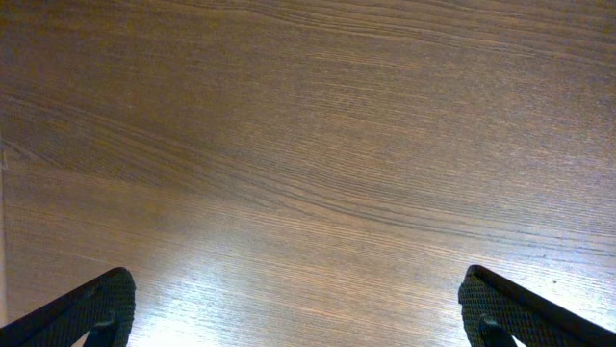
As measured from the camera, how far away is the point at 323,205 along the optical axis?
30.1cm

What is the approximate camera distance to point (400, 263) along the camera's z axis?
300 mm

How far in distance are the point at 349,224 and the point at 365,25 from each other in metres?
0.179

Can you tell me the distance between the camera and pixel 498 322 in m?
0.075

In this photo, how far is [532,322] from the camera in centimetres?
6.4

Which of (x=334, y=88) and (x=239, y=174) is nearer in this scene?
(x=334, y=88)

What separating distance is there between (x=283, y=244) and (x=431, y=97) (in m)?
0.195

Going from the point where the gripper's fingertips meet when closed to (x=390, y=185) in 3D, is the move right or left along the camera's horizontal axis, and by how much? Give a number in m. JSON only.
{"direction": "right", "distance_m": 0.076}

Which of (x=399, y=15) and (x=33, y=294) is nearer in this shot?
(x=399, y=15)

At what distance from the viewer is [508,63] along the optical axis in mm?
258

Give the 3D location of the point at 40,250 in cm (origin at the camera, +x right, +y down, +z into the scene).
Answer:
(-30.8, 8.7, 35.4)

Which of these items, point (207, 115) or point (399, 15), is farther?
point (207, 115)

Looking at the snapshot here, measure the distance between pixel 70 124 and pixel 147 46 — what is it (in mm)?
120

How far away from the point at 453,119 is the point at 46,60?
0.401 meters

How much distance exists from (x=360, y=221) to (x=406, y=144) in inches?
3.29

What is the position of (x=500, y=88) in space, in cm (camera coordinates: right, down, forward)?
(16.2, -7.3, 26.3)

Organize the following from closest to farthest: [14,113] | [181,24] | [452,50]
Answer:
[452,50]
[181,24]
[14,113]

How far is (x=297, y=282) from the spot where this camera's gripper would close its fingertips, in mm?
236

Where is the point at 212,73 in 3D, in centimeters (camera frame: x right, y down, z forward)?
(-9.2, -9.5, 29.4)

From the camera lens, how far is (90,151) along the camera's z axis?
324mm

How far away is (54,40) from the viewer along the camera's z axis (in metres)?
0.309

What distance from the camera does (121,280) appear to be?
8.1cm

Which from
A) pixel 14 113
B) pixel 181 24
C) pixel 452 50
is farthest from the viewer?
pixel 14 113

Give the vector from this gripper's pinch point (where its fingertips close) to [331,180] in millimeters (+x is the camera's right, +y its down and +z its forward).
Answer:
(22, -28, 200)

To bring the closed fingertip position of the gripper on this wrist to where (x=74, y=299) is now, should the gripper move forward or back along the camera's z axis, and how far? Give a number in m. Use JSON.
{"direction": "back", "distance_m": 0.027}

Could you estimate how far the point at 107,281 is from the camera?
0.078 meters

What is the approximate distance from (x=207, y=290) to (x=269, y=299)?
69 millimetres
